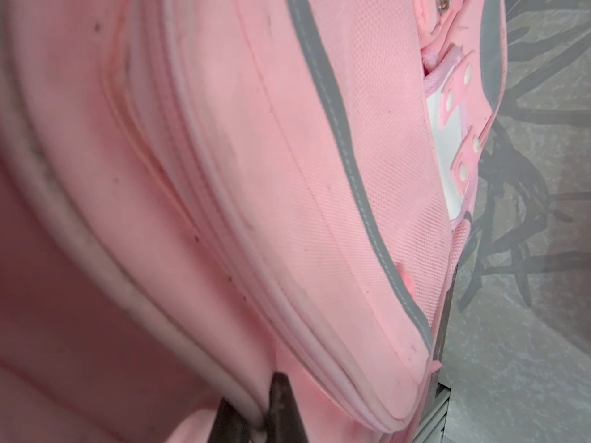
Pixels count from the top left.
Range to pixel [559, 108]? 0.533 meters
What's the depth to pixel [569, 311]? 0.525 meters
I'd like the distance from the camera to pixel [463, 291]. 0.614 meters
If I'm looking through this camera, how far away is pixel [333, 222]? 0.099 meters
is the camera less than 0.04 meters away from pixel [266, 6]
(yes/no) no
